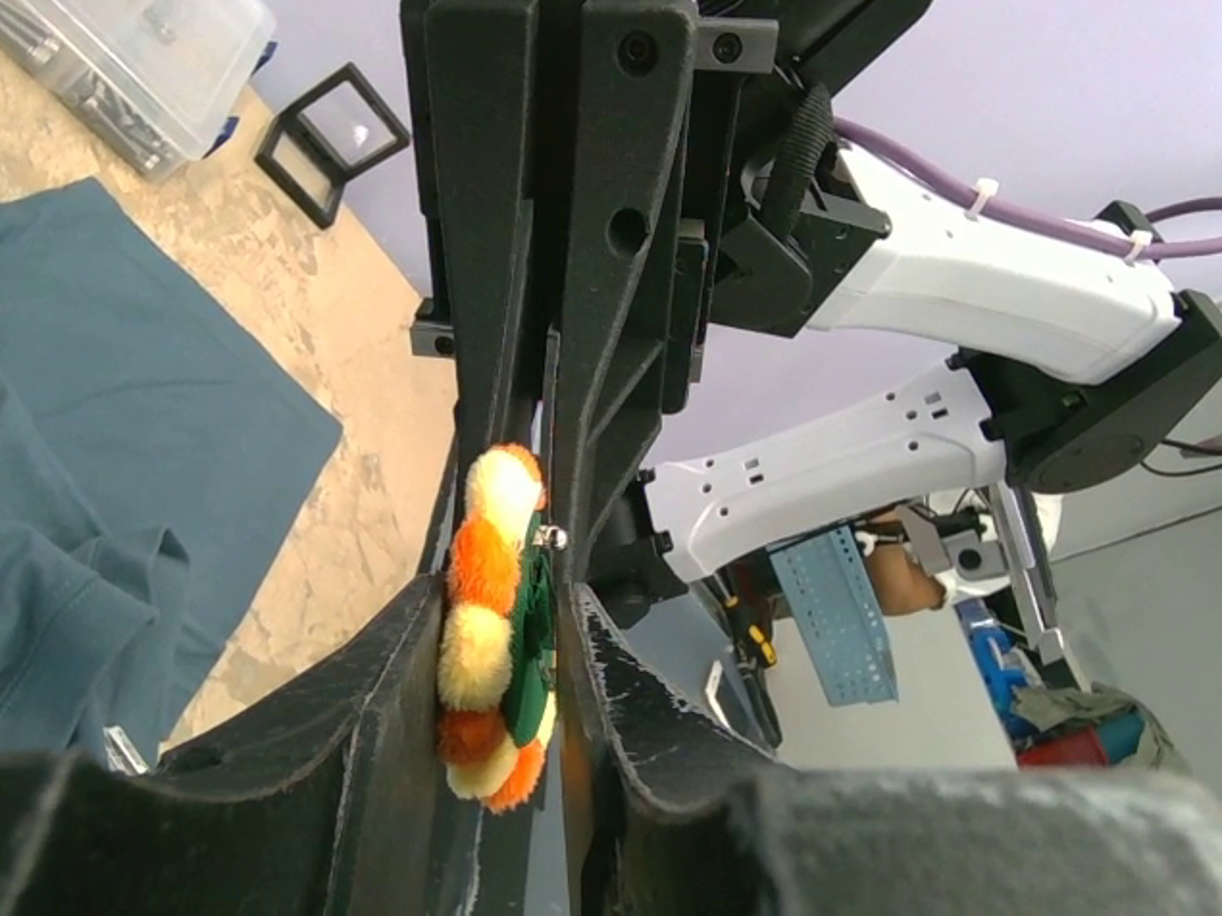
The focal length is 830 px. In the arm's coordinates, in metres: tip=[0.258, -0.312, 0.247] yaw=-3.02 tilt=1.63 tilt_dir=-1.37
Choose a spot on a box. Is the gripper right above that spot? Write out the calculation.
Box: pixel (145, 58)
Going straight down, the gripper lands at: (502, 595)
Gap right in the image ≈ -0.107 m
Gap up in the image ≈ 0.390 m
Image right, in the arm's axes = (cos(yaw), sin(yaw)) = (cos(-3.02), sin(-3.02)) = (-0.993, -0.121)
Image up, in the arm's axes = (-sin(yaw), cos(yaw)) = (0.121, -0.993)
Move = gap right · image right + gap up · image up = -0.107 · (-0.993, -0.121) + 0.390 · (0.121, -0.993) = (0.153, -0.374) m
Target = tip + move = (0.258, -0.312) + (0.153, -0.374) = (0.411, -0.686) m
Distance to move = √(0.153² + (-0.374)²) = 0.404 m
Lined up (within 0.02 m)? 0.404 ≥ 0.02, so no
